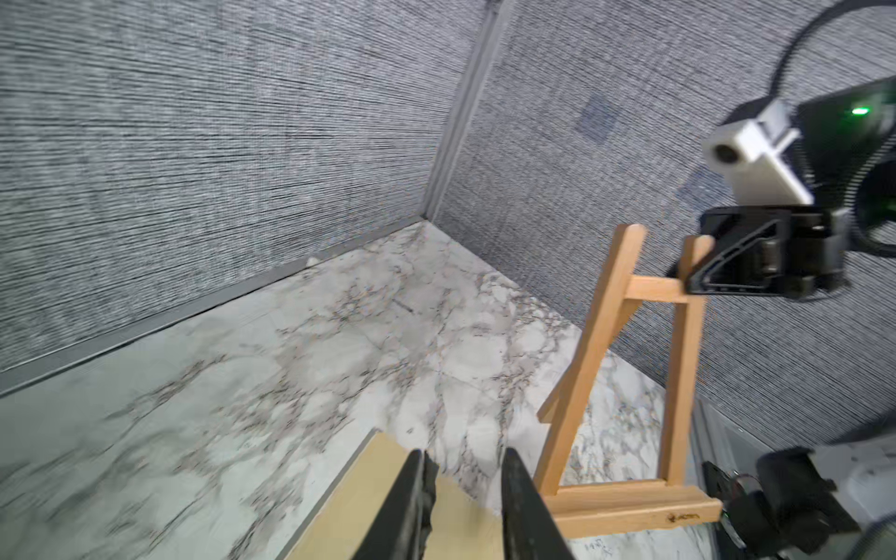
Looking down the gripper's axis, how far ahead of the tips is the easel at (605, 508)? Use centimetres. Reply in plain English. Along the gripper's pointing direction, the easel at (605, 508) lies ahead of the fingertips by 8.8 centimetres.
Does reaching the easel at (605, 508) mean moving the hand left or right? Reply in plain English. To line up with the easel at (605, 508), the gripper must shift right.
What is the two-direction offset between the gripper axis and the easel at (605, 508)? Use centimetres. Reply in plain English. In the gripper's own frame, pointing the fingers straight at the easel at (605, 508) calls for a shift of 12.1 centimetres right and 18.0 centimetres down.
